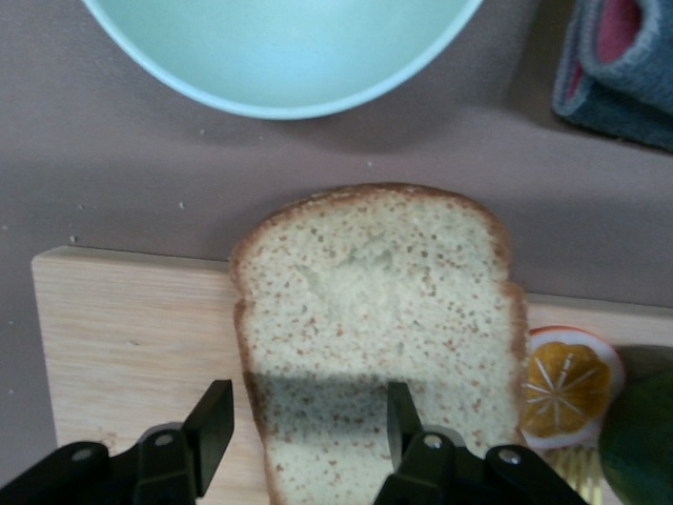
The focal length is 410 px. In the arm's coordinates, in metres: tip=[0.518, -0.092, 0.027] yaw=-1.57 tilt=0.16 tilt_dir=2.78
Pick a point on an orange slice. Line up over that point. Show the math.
Orange slice: at (575, 370)
Going straight down, the gripper lands at: (312, 402)
Offset right in the image ≈ 0.108 m
Offset up in the image ≈ 0.010 m
Image right, in the arm's axes = (cos(yaw), sin(yaw)) = (cos(-1.57), sin(-1.57)) = (0.001, -1.000)
Image up, in the arm's axes = (-sin(yaw), cos(yaw)) = (1.000, 0.001)
Move = offset right × image right + offset up × image up = 0.108 × (0.001, -1.000) + 0.010 × (1.000, 0.001) = (0.010, -0.108) m
Target = tip + move = (0.518, -0.092) + (0.010, -0.108) = (0.528, -0.200) m
Distance to move = √(0.010² + (-0.108)²) = 0.108 m
Already lined up (within 0.02 m)? 0.108 ≥ 0.02, so no
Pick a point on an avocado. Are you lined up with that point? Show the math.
Avocado: at (636, 433)
Going straight down, the gripper lands at: (312, 402)
Offset right in the image ≈ 0.118 m
Offset up in the image ≈ 0.000 m
Image right, in the arm's axes = (cos(yaw), sin(yaw)) = (cos(-1.57), sin(-1.57)) = (0.001, -1.000)
Image up, in the arm's axes = (-sin(yaw), cos(yaw)) = (1.000, 0.001)
Move = offset right × image right + offset up × image up = 0.118 × (0.001, -1.000) + 0.000 × (1.000, 0.001) = (0.000, -0.118) m
Target = tip + move = (0.518, -0.092) + (0.000, -0.118) = (0.518, -0.210) m
Distance to move = √(0.000² + (-0.118)²) = 0.118 m
Lined up (within 0.02 m)? 0.118 ≥ 0.02, so no
